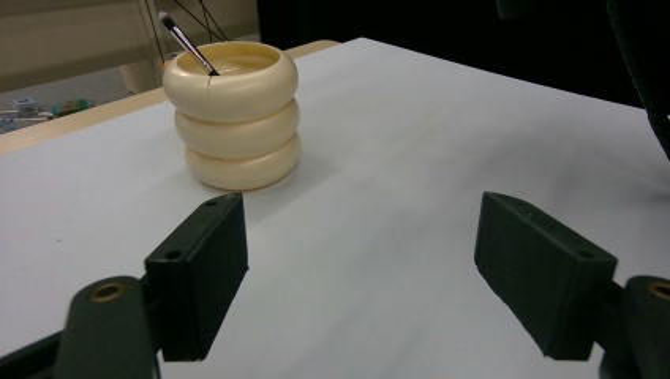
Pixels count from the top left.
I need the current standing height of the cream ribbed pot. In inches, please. It's 3.9 inches tall.
